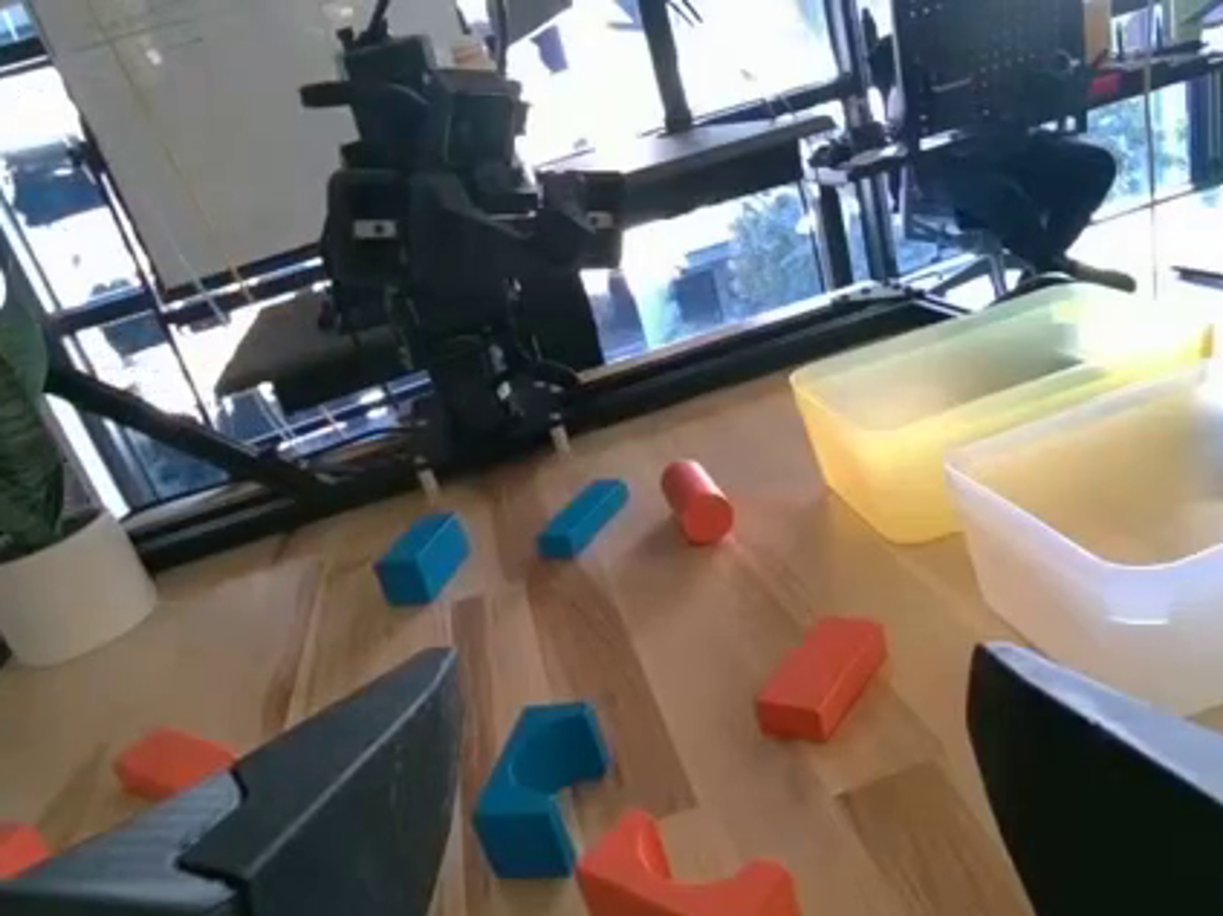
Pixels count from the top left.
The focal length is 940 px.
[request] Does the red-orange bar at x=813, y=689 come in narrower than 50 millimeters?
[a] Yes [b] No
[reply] [a]
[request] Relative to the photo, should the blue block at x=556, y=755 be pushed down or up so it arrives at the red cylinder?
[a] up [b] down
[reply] [a]
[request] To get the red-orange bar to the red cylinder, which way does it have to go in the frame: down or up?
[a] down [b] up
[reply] [b]
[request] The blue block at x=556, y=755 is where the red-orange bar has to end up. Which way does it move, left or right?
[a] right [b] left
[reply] [b]
